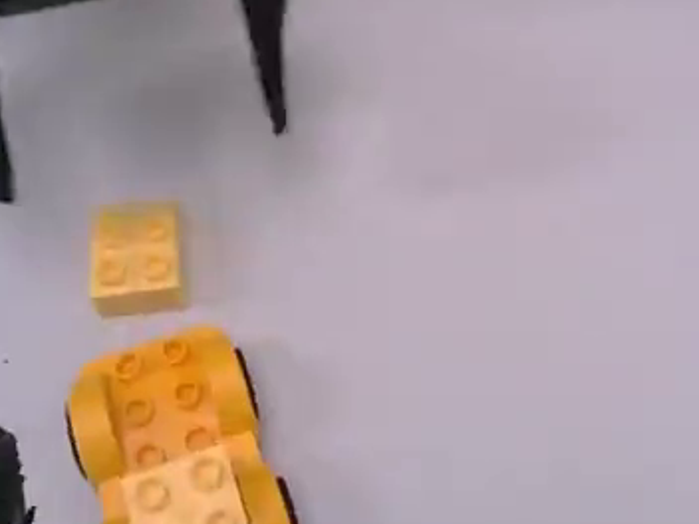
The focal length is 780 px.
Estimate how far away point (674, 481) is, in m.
0.283
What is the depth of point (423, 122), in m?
0.364
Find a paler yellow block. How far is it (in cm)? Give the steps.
Position in the image: (136, 247)
Opposite edges: (130, 205), (138, 312)
Size in the image = sqrt((138 - 130)^2 + (312 - 205)^2) = 107 px
True size: about 4.2 cm
Distance = focal length * true size / size in the image = 780 * 4.2 / 107 = 30.6 cm
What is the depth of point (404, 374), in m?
0.296
